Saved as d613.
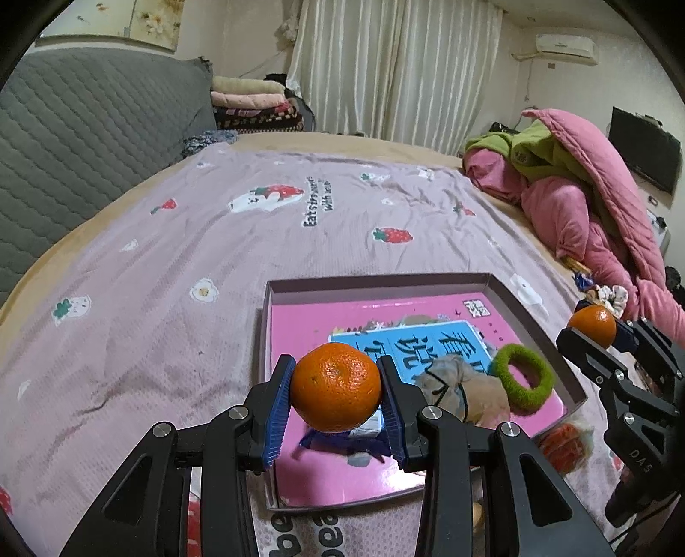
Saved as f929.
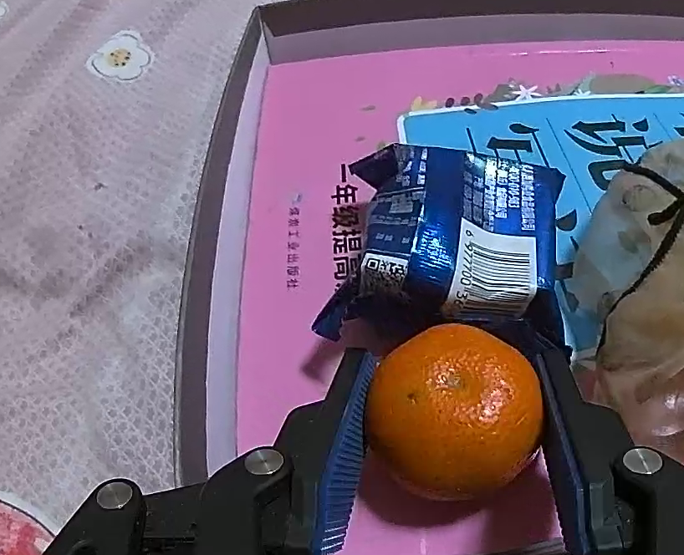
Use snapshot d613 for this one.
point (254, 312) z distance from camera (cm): 27.6
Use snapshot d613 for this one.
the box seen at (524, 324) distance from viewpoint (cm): 26.9
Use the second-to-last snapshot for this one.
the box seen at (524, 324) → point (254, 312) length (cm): 32.3
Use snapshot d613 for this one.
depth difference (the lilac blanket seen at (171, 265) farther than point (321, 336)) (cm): 4.4
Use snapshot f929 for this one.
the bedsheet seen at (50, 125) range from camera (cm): 21.3
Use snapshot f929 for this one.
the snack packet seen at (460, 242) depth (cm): 12.4
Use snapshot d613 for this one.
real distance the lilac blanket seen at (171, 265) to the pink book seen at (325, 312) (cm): 22.1
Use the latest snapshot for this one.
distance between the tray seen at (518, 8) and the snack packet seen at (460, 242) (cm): 15.6
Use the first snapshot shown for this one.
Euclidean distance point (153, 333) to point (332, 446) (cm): 20.7
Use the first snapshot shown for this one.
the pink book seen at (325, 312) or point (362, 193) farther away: point (362, 193)
